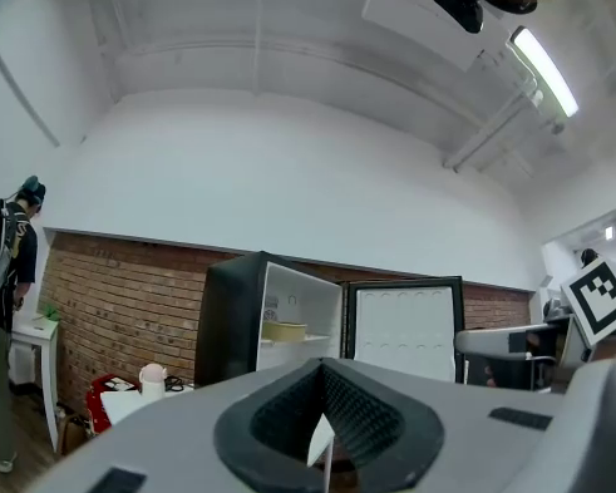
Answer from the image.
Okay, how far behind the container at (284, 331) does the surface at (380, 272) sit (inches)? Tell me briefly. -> Roughly 30.6 inches.
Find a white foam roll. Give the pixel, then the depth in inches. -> This photo doesn't show any white foam roll.
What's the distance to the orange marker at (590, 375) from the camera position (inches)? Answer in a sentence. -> I can't find the orange marker in this picture.
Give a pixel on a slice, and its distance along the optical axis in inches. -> No slice in view, so I can't say.
